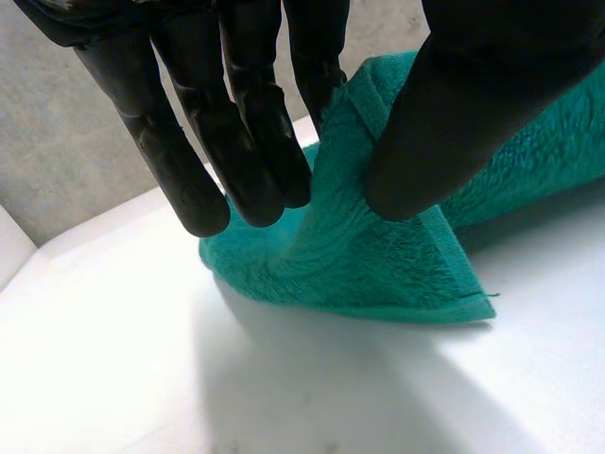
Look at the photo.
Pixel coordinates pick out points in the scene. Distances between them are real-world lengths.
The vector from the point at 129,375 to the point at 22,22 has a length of 565 mm.
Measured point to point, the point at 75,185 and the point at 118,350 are 471 mm apart.
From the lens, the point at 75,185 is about 610 mm away.
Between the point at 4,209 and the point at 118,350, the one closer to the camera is the point at 118,350.
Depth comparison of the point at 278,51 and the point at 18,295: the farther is the point at 278,51.
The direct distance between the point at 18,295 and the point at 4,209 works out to 235 mm.
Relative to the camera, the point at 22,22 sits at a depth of 518 mm.
